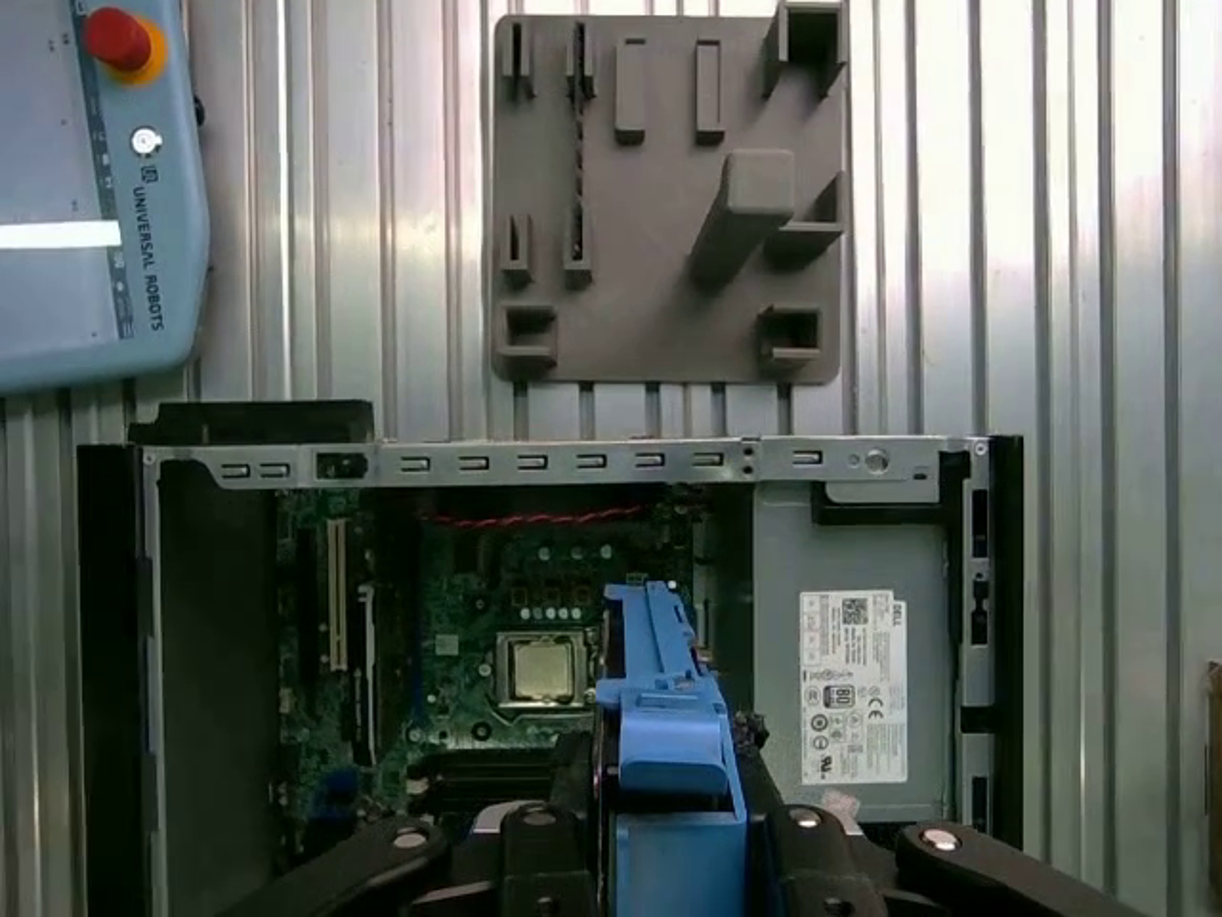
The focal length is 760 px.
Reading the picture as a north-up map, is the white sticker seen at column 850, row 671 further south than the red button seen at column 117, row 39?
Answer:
Yes.
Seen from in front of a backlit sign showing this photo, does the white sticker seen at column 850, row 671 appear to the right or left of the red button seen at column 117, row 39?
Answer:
Right.
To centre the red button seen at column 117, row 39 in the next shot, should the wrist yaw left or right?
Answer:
Left.
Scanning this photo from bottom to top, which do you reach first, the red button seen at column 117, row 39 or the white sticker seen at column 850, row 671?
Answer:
The white sticker.
